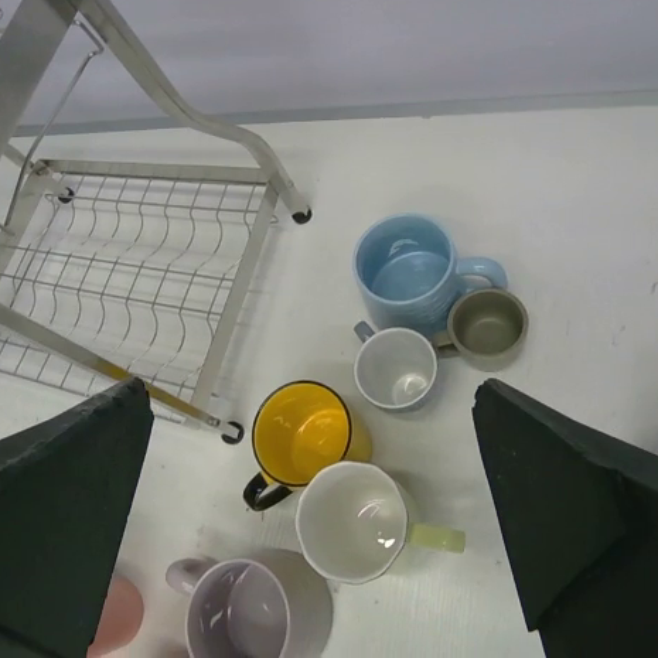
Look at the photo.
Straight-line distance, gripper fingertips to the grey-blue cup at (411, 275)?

429 mm.

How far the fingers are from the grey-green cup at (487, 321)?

403 mm.

